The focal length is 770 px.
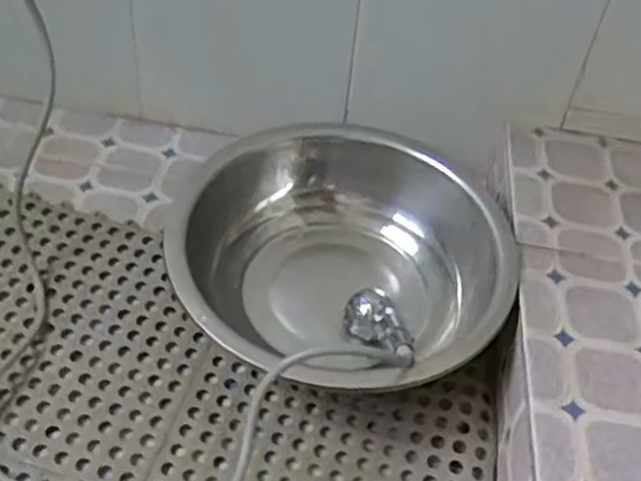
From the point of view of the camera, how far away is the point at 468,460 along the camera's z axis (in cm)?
68.8

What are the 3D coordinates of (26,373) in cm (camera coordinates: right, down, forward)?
(-27.9, 12.6, 73.0)

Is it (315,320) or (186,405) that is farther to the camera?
(315,320)

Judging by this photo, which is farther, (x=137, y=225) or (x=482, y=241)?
(x=137, y=225)

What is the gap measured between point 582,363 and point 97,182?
0.600 metres

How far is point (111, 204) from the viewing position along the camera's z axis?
2.989 ft

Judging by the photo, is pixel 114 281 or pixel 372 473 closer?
pixel 372 473

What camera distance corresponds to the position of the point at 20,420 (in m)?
0.690

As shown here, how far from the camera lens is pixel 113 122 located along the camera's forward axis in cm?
100.4

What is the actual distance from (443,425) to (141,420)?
27.9cm

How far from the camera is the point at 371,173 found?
0.869m

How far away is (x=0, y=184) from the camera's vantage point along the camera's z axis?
92.0 centimetres

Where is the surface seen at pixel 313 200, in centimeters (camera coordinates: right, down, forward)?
(-0.8, -4.4, 85.3)

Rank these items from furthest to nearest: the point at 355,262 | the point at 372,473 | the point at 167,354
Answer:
1. the point at 355,262
2. the point at 167,354
3. the point at 372,473

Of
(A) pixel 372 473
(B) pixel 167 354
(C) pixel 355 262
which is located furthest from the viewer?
(C) pixel 355 262

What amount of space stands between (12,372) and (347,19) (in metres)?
0.596

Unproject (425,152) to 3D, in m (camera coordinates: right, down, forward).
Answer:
(0.116, -0.098, 0.849)

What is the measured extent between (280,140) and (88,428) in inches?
14.00

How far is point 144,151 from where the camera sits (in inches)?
39.11

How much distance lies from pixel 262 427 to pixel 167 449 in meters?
0.087

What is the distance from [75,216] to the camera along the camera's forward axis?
0.885 meters

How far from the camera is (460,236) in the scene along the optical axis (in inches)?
32.16

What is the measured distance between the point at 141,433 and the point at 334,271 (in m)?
0.270
